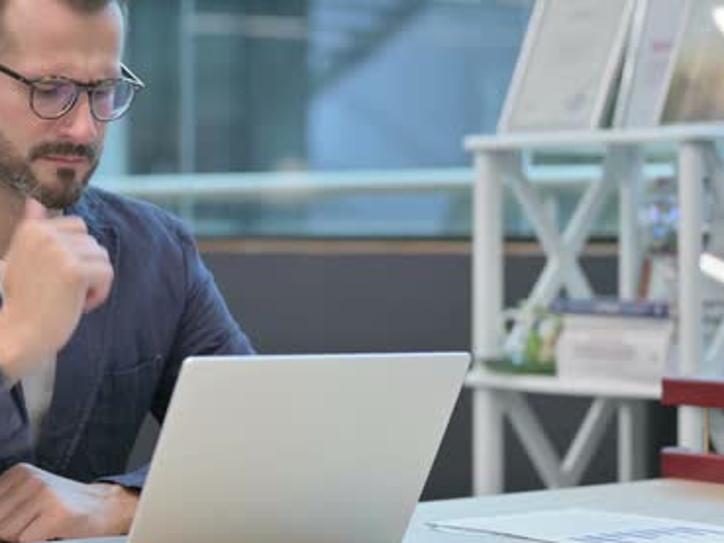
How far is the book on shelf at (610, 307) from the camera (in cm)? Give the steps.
Opposite edges: (551, 304), (671, 310)
Actual size ≈ 23.4 cm
Size in the image = √((671 − 551)² + (310 − 304)²) = 120 px
Focal length ≈ 1810 px
Distance from the camera = focal length × actual size / size in the image = 1810 × 23.4 / 120 = 352.9 cm
